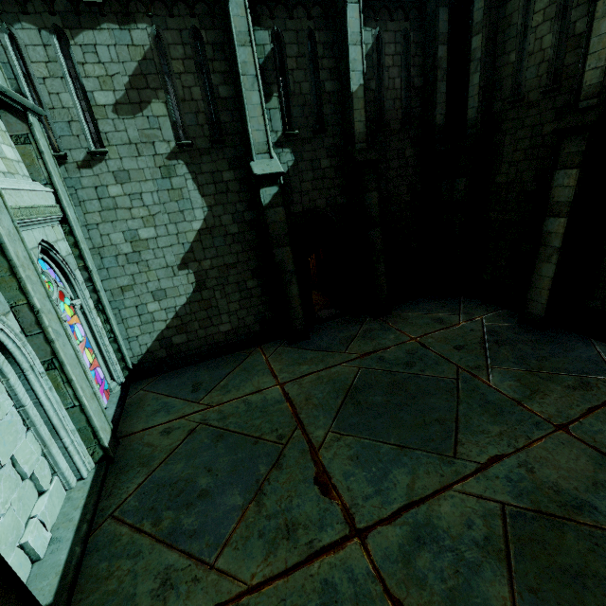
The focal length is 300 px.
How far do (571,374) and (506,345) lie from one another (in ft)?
5.12

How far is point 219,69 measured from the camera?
802 cm

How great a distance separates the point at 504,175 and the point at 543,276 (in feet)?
11.8

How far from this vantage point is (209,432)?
22.0 ft

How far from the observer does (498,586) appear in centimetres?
366

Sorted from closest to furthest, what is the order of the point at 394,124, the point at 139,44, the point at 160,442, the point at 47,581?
the point at 47,581, the point at 160,442, the point at 139,44, the point at 394,124

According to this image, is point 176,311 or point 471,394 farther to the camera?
point 176,311

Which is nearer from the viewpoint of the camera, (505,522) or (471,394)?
(505,522)

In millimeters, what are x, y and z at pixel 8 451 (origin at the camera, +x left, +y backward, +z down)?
(4385, -4520, 2210)

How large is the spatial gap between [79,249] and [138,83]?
438 centimetres

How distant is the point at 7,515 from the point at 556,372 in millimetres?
10466

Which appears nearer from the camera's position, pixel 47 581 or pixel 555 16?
pixel 47 581

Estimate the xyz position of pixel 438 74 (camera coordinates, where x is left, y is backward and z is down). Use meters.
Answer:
(-4.34, -9.68, -7.31)

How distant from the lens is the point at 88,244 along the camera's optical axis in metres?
8.05

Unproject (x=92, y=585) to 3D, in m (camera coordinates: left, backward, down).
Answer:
(2.96, -4.25, 3.96)

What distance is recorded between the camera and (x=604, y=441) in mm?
5230

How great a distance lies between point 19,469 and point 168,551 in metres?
2.63

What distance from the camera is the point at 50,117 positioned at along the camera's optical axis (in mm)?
7148

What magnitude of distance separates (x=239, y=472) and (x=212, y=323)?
5025mm

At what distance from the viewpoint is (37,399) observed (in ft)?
16.8

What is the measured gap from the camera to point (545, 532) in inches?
162

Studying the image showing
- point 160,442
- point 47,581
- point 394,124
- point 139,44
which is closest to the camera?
point 47,581

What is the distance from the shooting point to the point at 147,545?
464cm
